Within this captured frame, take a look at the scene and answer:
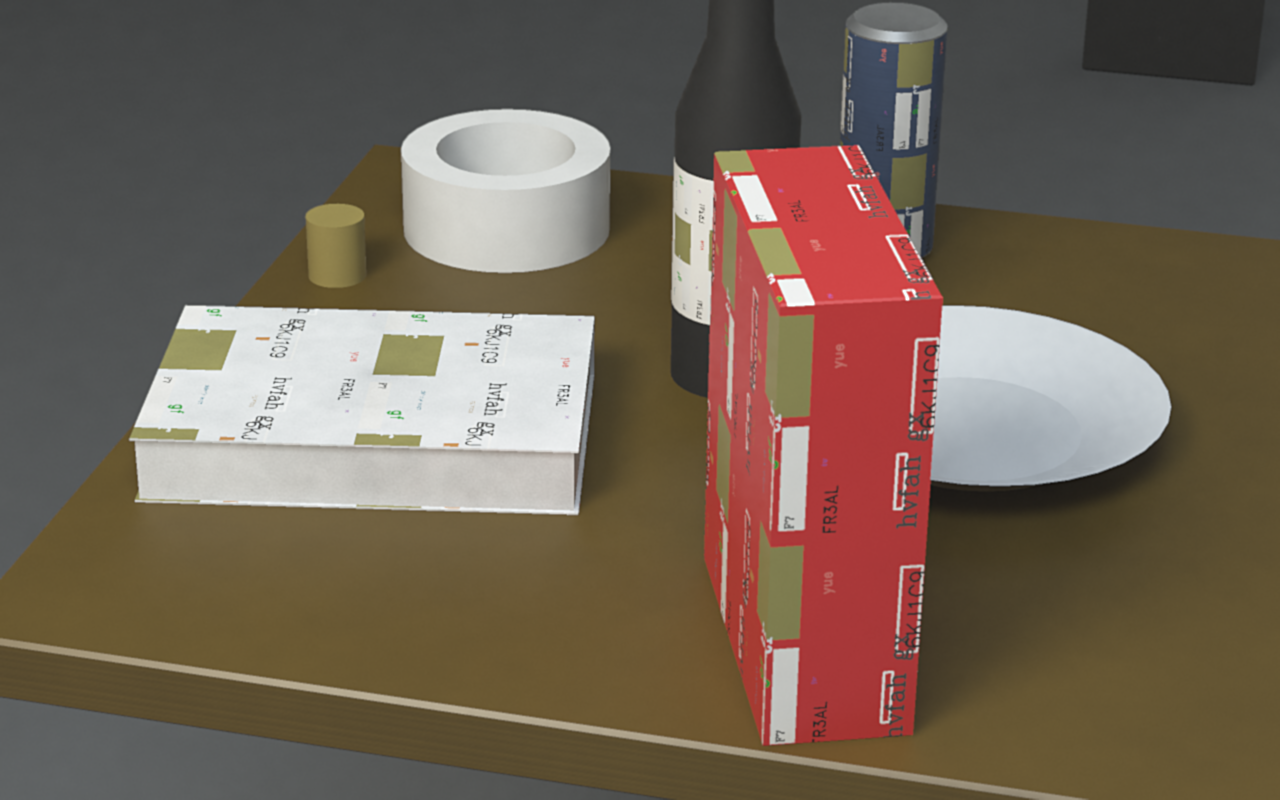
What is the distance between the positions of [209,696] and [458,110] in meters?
2.460

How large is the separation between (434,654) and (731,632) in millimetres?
124

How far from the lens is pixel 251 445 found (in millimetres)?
1234

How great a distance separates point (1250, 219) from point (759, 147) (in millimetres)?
2092

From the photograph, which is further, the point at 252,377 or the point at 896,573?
the point at 252,377

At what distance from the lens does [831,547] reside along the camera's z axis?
1044 millimetres

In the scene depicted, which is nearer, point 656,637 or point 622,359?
point 656,637

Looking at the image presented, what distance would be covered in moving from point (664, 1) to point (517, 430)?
273.8cm

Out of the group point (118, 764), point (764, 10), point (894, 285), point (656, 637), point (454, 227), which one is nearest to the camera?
point (894, 285)

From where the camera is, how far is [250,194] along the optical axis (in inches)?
129.67

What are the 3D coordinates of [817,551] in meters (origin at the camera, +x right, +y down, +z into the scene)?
(0.067, 0.058, 1.044)

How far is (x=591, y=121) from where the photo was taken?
11.521 ft

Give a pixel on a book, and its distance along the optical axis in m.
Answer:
[369,410], 1.259 m

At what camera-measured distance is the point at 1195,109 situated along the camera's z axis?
3572mm

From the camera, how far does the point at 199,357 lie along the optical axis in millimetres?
1304

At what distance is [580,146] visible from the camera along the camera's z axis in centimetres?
150.1

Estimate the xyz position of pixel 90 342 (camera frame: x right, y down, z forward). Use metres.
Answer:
(-0.588, -0.062, 2.939)

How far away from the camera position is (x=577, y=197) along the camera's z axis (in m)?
1.467

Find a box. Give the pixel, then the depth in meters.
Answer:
(819,441), 1.021 meters
